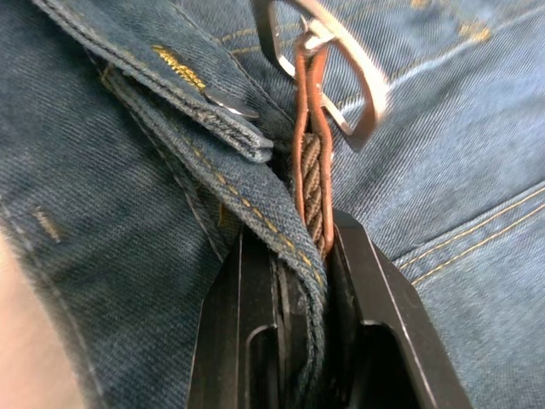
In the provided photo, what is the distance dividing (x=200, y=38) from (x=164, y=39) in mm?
10

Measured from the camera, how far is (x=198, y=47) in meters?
0.094

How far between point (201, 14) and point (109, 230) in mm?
81

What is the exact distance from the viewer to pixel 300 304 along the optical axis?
0.063 metres

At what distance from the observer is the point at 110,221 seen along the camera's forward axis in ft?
0.283

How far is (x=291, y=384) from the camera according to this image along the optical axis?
62 mm

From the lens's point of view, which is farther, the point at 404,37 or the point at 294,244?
the point at 404,37

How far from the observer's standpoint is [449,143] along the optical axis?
0.395 ft

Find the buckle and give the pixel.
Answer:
(328, 64)

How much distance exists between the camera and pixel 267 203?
0.070 m

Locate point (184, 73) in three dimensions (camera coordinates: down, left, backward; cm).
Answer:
(-3.3, 2.3, -8.6)

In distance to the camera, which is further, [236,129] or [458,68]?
[458,68]

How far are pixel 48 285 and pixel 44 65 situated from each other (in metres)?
0.064

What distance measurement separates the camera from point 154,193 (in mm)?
91

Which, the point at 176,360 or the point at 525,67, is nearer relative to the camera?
the point at 176,360

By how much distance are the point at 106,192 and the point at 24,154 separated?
0.023 m

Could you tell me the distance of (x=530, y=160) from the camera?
0.134 m

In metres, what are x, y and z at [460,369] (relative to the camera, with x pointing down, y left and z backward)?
(0.047, -0.052, -0.093)
